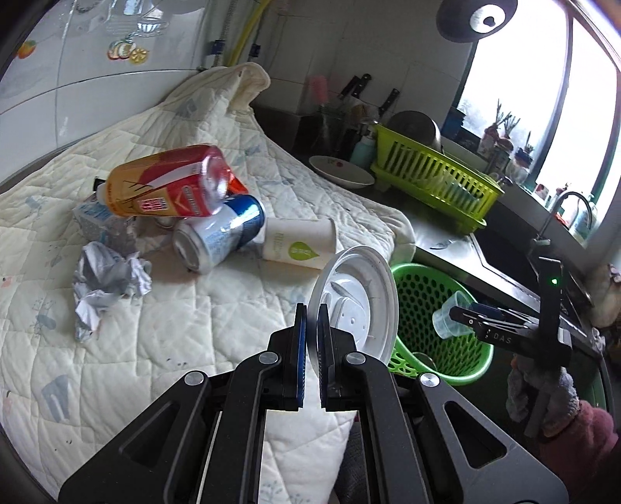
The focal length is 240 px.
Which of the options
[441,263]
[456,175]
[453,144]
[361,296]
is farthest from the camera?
[453,144]

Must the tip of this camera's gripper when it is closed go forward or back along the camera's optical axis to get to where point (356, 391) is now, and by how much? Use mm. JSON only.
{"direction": "back", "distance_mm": 65}

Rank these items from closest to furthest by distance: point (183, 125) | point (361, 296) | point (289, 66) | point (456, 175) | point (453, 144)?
point (361, 296) < point (183, 125) < point (456, 175) < point (289, 66) < point (453, 144)

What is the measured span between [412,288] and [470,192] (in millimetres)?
342

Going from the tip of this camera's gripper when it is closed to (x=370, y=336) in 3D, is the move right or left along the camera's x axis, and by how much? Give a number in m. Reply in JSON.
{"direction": "right", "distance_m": 0.043}

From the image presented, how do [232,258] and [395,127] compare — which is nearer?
[232,258]

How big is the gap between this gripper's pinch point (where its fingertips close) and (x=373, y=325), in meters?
0.060

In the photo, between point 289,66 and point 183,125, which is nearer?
point 183,125

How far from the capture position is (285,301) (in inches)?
10.33

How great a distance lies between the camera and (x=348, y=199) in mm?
514

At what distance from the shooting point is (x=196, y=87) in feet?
1.206

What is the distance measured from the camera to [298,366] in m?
0.074

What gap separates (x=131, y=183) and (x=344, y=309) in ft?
0.764

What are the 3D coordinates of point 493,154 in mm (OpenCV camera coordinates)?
(749, -398, 721)

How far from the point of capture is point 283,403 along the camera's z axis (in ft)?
0.206

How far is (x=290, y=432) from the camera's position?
0.154 m

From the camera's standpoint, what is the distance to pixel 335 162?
0.684 m

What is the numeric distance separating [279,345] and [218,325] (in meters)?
0.154

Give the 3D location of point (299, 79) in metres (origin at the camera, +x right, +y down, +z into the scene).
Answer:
(-0.040, -0.540, 0.616)

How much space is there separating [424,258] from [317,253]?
30.7cm

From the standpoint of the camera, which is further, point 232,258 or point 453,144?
point 453,144

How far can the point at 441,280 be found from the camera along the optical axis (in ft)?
1.540

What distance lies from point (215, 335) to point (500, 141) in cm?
113.4

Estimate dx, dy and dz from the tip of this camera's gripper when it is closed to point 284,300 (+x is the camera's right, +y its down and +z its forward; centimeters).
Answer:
(-3.1, 2.1, 13.3)

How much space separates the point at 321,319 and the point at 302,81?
761mm

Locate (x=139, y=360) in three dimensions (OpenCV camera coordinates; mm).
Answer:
(-155, 99, 155)

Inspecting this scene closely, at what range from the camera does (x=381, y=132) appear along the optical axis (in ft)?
1.839
